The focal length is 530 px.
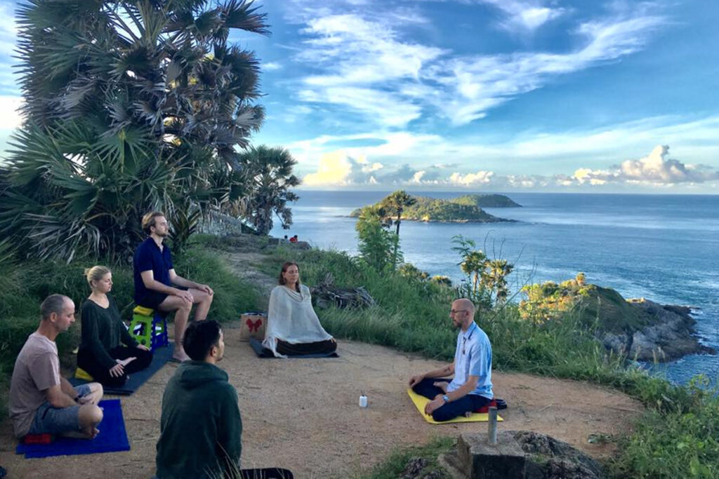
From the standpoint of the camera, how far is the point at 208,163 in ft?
34.6

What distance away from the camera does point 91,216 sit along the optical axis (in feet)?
29.0

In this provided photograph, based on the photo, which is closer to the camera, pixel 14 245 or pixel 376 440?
pixel 376 440

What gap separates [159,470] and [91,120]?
7987 mm

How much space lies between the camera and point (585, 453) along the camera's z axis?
169 inches

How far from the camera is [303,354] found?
7.32 m

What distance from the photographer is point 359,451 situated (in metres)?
4.54

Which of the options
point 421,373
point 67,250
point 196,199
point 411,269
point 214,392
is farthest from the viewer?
point 411,269

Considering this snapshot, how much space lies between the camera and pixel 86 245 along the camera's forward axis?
8.84 m

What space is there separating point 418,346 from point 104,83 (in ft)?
25.0

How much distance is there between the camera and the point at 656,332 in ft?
95.6

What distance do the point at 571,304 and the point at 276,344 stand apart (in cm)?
578

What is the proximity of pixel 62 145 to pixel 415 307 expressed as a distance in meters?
7.15

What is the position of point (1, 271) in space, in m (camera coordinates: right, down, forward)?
(-4.85, 0.43, 7.20)

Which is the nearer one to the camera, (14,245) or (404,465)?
(404,465)

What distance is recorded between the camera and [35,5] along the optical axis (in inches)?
403

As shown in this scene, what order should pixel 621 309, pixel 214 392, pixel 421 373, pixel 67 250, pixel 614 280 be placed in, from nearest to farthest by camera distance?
pixel 214 392 < pixel 421 373 < pixel 67 250 < pixel 621 309 < pixel 614 280

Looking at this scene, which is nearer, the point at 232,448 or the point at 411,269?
the point at 232,448

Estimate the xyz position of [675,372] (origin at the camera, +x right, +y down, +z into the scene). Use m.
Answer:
(12.94, 5.44, 21.84)

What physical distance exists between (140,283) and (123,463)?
106 inches

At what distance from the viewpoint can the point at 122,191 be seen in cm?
877

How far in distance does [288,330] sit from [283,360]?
448 millimetres

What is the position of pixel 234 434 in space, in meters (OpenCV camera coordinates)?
(-0.78, 1.22, 3.33)
